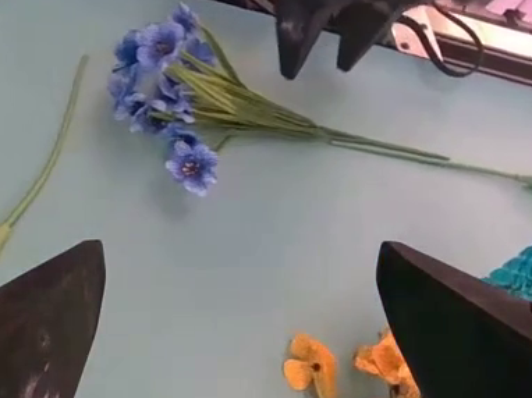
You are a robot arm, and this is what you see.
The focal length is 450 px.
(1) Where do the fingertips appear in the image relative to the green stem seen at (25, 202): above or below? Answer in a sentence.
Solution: In the image, the fingertips are below the green stem seen at (25, 202).
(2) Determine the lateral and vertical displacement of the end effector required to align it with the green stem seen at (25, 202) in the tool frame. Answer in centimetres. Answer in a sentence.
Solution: Move 12.1 cm to the left and 5.3 cm down.
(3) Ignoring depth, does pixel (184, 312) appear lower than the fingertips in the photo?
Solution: Yes.
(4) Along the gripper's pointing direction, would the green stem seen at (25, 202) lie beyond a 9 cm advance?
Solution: yes
